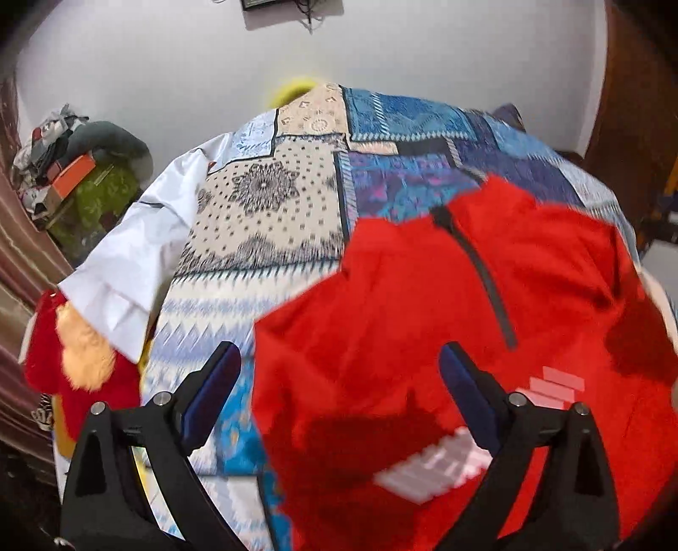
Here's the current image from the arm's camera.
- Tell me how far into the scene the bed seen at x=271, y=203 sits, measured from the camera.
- Approx. 0.344 m
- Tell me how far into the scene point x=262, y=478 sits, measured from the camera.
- Approx. 0.165 m
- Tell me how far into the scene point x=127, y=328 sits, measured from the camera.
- Approx. 0.265 m
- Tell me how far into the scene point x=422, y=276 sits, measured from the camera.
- Approx. 0.221 m
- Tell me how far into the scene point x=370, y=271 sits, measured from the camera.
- Approx. 0.231 m
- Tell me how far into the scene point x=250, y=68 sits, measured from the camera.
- Approx. 0.847 m
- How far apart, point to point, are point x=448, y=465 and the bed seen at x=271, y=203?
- Approx. 0.362 m
